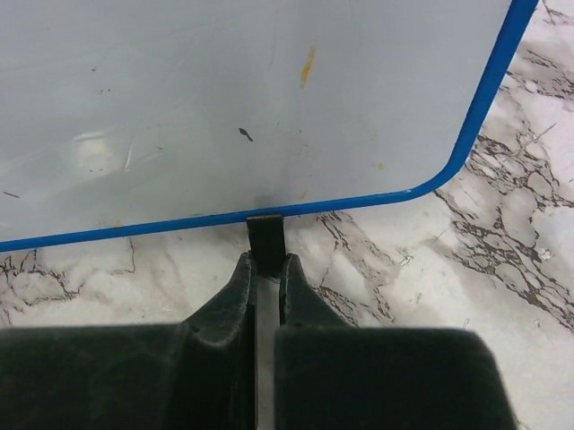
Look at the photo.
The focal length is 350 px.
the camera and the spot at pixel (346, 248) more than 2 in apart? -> Yes.
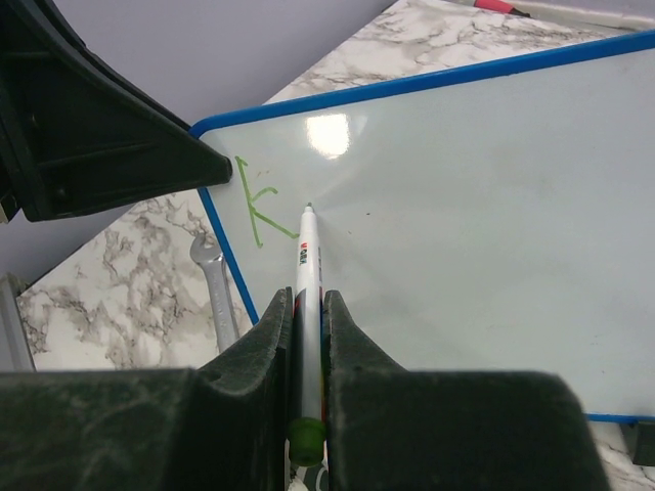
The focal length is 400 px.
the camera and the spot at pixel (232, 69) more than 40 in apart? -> No.
